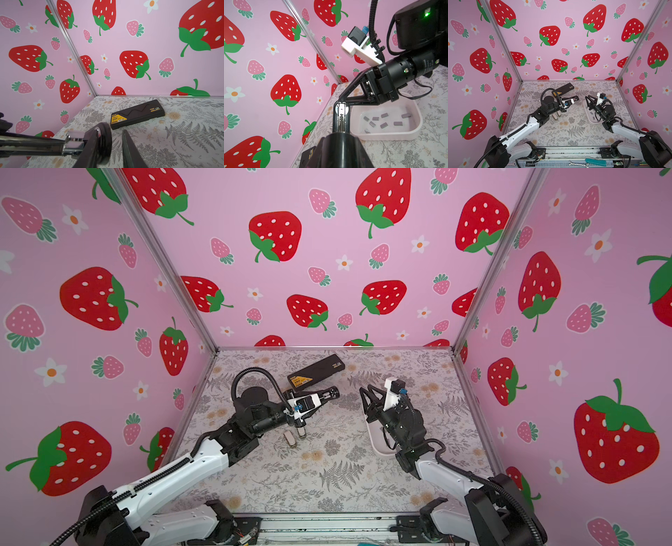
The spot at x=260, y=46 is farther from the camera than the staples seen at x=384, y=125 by 16.7 cm.
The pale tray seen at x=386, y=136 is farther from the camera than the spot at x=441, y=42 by 13.4 cm.
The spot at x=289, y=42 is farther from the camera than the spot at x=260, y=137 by 19.2 cm.
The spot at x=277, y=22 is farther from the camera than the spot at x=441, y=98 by 29.7 cm.
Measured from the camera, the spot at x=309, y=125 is 64.2 cm away.
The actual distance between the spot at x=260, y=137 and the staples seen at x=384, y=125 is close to 56.9 cm.
